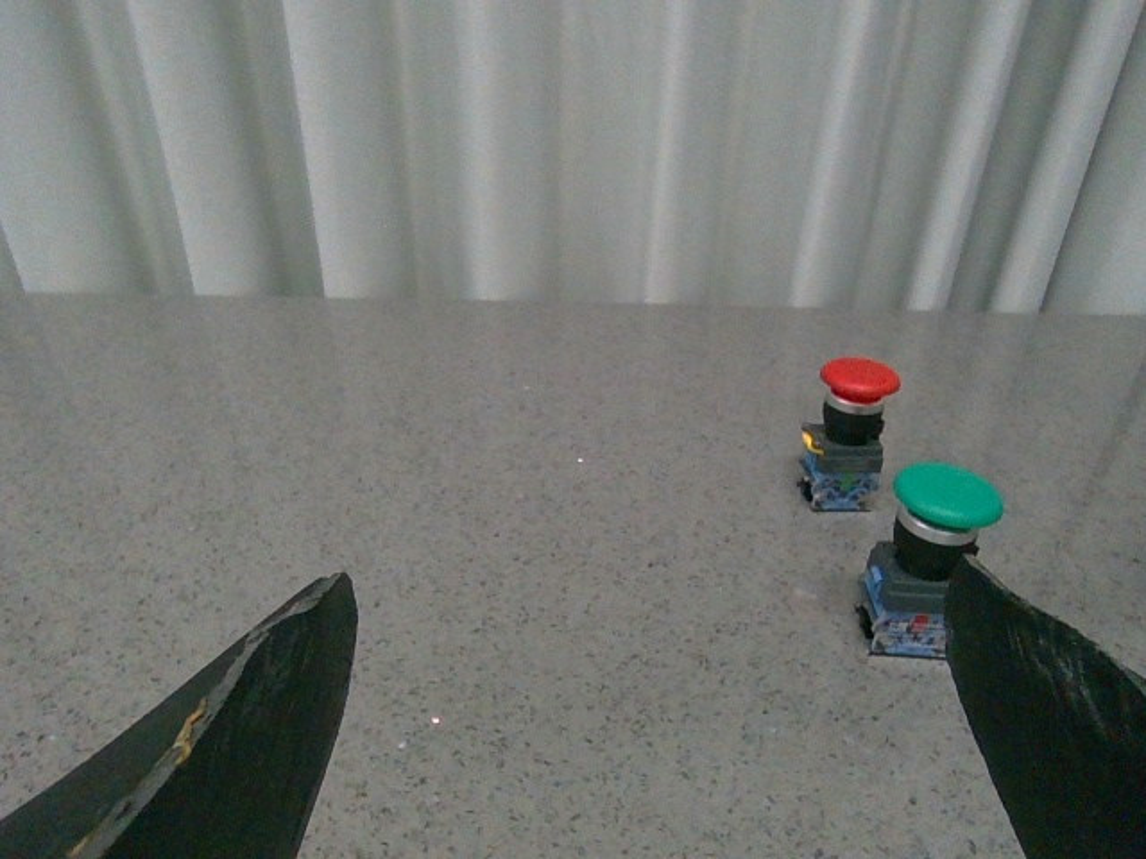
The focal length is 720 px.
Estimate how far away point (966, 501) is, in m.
0.258
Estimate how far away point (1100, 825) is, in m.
0.074
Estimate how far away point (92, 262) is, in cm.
68.2
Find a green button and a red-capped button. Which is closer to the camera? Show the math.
Green button: pixel (949, 496), depth ≈ 26.2 cm
Red-capped button: pixel (856, 380), depth ≈ 34.8 cm
Comparison: 26.2 < 34.8
Closer to the camera: green button
